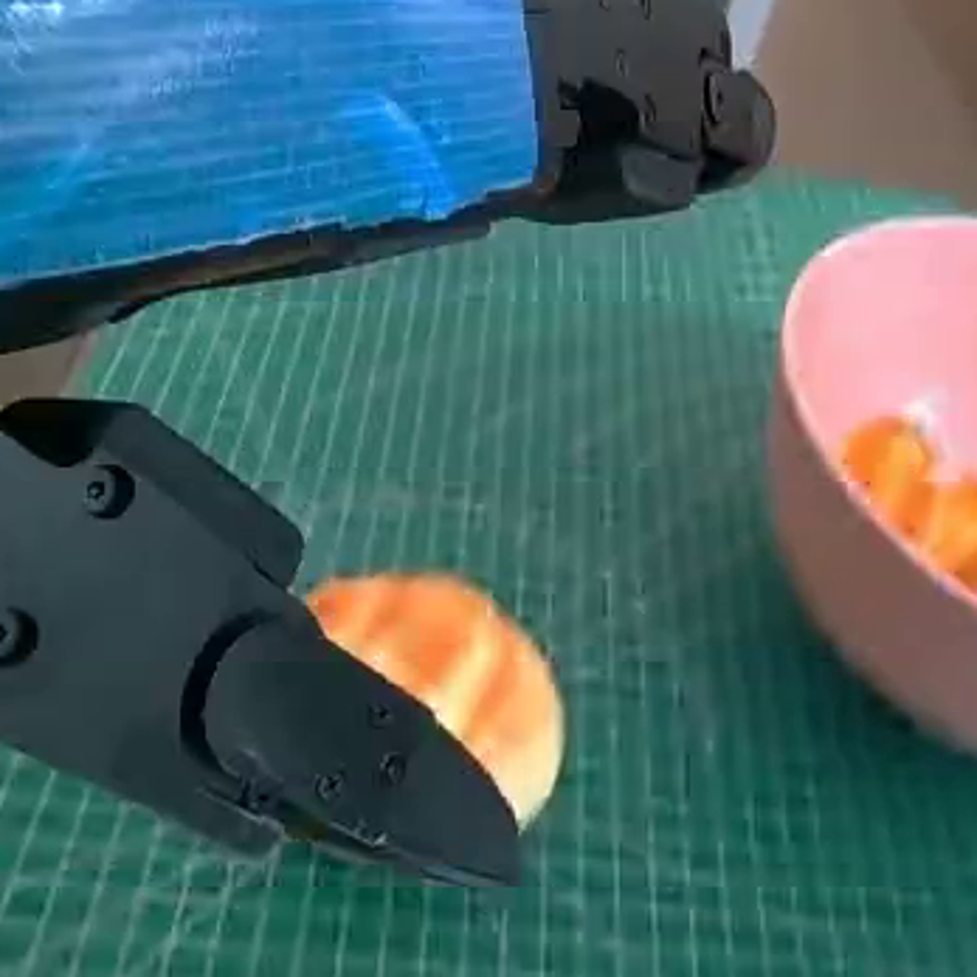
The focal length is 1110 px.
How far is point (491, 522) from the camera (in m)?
0.361
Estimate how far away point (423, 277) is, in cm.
44.3
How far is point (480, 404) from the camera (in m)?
0.399
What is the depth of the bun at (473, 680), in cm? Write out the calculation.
Actual size ≈ 6.8 cm
Edge pixels: (366, 576), (558, 762)
Size in the image = √((558 - 366)² + (762 - 576)²) = 267 px
Depth = focal length · actual size / size in the image = 1110 · 6.8 / 267 = 28.3 cm
